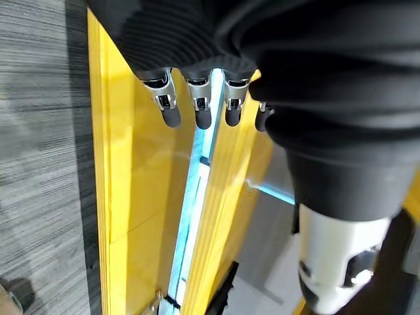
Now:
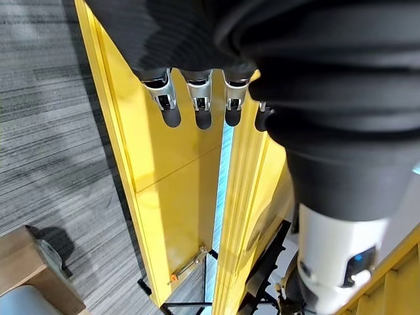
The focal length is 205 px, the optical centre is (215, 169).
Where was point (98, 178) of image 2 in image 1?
[70, 228]
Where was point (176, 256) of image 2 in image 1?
[134, 302]
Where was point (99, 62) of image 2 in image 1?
[105, 149]
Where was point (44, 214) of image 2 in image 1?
[16, 265]
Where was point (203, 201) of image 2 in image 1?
[164, 245]
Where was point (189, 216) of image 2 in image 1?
[151, 261]
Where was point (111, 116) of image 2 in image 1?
[105, 184]
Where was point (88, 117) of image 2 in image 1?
[73, 176]
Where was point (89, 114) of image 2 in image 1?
[74, 174]
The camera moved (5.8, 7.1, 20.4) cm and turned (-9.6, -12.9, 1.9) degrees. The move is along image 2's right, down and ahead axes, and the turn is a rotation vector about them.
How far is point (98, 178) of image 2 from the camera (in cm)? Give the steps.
Same point in image 1: (70, 228)
Lens distortion: small
Corrected for the turn = (70, 228) rotated by (9.6, 12.9, -1.9) degrees = (135, 191)
Parallax in x = 135 - 98 = 37 px
Pixels from centre = 135 - 215 = -80 px
Depth = (focal length * move right - pixels from centre * move ahead) / parallax = (205 * 5.8 - (-80) * 20.4) / 37 = (1189 - (-1632)) / 37 = 2821 / 37 = 76.2 cm
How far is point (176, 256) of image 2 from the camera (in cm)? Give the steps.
Same point in image 1: (134, 302)
Lens distortion: small
Corrected for the turn = (134, 302) rotated by (9.6, 12.9, -1.9) degrees = (192, 253)
Parallax in x = 192 - 176 = 16 px
Pixels from centre = 192 - 215 = -23 px
Depth = (focal length * move right - pixels from centre * move ahead) / parallax = (205 * 5.8 - (-23) * 20.4) / 16 = (1189 - (-469.2)) / 16 = 1658.2 / 16 = 103.6 cm
